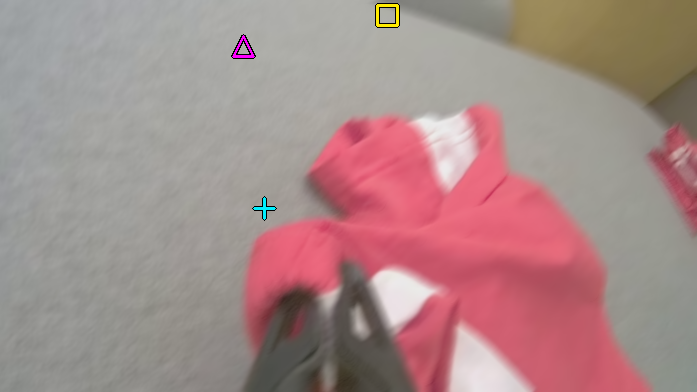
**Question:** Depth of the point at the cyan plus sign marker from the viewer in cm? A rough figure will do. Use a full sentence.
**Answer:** From the viewpoint of this photo, the point at the cyan plus sign marker is 22 centimetres away.

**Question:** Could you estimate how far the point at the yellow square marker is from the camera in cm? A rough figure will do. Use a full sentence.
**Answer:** Measured from the camera, the point at the yellow square marker is 42 centimetres away.

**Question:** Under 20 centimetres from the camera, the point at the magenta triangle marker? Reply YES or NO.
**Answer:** NO

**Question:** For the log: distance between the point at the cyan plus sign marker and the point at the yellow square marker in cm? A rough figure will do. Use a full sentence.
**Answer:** Taking depth into account, the point at the cyan plus sign marker and the point at the yellow square marker are 26 centimetres apart.

